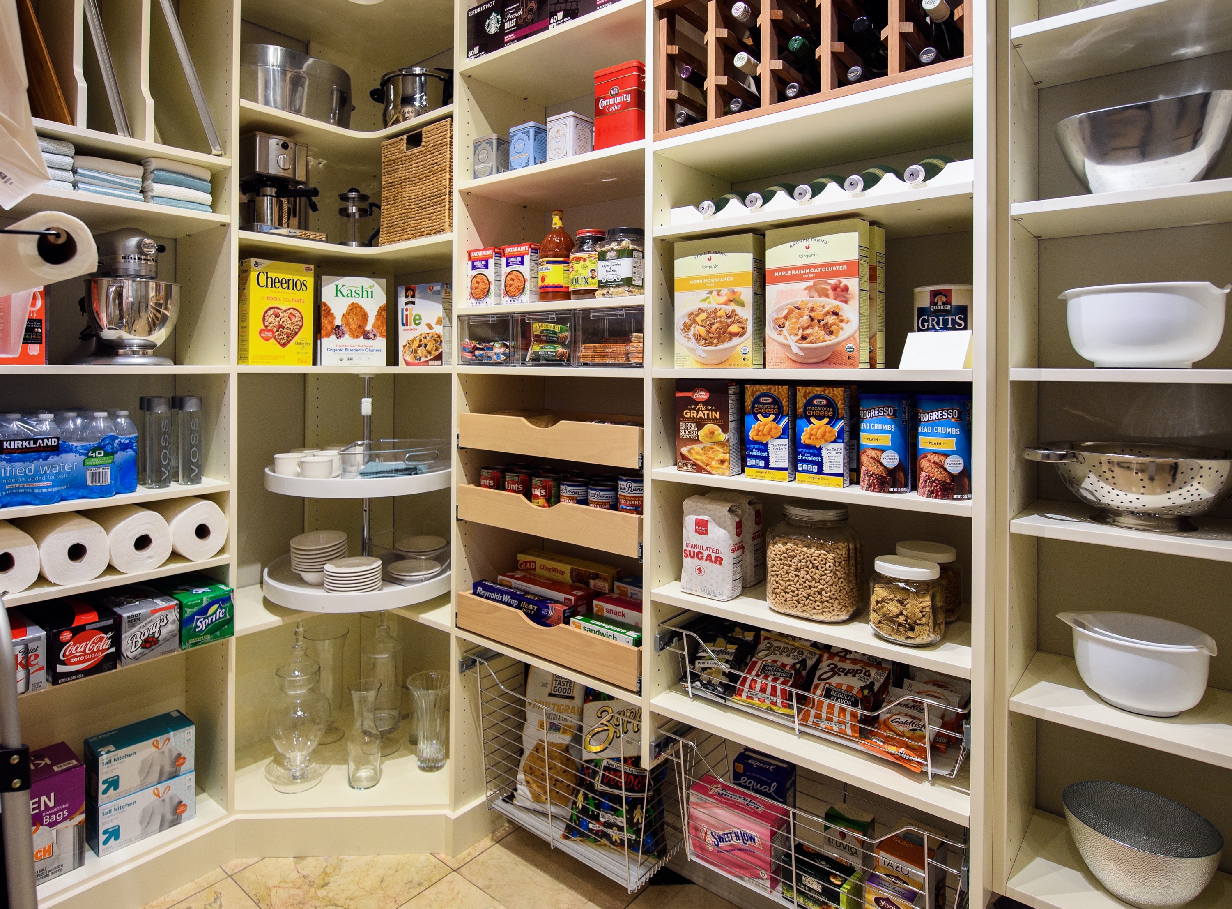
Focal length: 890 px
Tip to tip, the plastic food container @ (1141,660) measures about 0.3 m.
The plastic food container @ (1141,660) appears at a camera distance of 1.5 m.
